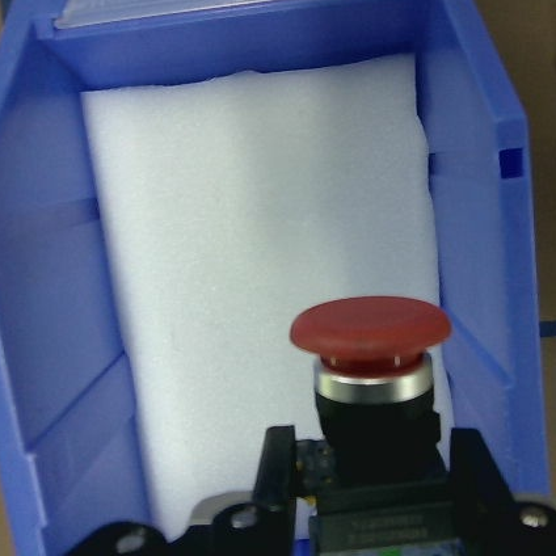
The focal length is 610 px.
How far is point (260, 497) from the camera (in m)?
0.121
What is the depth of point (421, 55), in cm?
30.4
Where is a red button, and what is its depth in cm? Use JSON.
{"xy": [366, 336], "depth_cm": 13.4}
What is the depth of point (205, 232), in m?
0.318
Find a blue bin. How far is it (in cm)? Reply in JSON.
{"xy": [20, 202], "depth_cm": 24.1}
